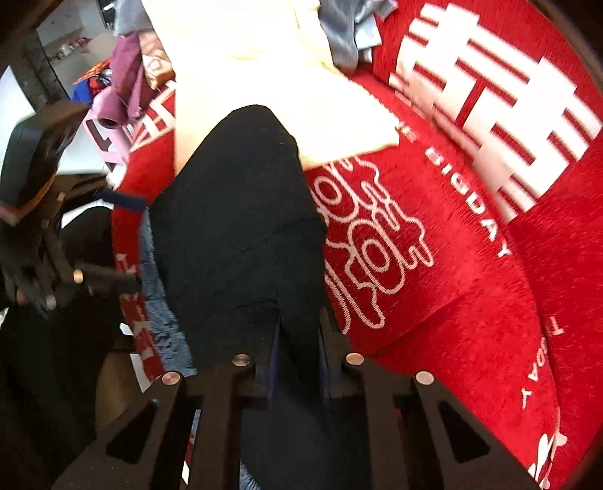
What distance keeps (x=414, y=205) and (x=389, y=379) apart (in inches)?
9.17

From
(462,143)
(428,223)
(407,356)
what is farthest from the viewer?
(462,143)

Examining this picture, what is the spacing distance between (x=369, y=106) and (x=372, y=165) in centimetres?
12.6

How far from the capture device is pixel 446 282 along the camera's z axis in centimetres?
23.0

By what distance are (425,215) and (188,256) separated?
25.3 cm

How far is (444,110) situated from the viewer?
0.896 feet

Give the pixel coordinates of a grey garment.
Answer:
[347,34]

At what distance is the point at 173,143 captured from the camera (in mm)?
254

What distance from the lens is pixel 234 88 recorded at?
28.9 cm

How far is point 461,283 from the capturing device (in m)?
0.234

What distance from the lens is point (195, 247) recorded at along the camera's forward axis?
0.163 metres

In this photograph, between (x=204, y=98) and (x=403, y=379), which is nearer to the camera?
(x=403, y=379)

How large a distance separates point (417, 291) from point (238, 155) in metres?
0.211

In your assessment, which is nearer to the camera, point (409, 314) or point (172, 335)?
point (172, 335)

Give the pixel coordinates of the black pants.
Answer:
(241, 225)

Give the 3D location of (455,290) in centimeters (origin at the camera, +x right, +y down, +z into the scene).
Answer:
(19.2, 4.1, 23.1)

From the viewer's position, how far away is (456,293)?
230mm

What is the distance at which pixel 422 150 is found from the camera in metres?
0.279

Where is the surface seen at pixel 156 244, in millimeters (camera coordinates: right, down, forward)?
(-125, -11, 180)
